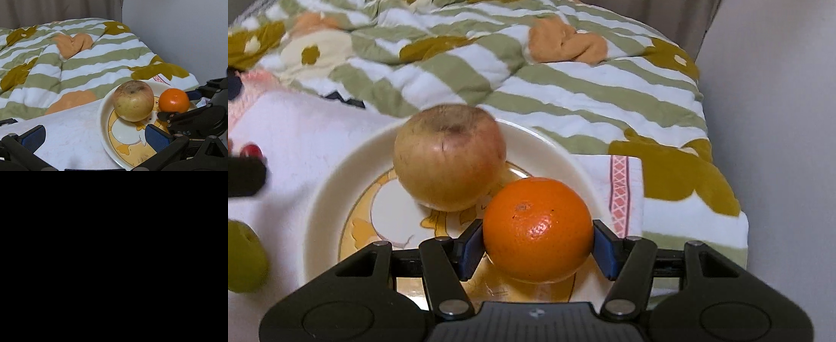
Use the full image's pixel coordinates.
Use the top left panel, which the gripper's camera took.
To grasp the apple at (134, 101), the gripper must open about 7 centimeters.
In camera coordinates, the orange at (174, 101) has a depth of 24 centimeters.
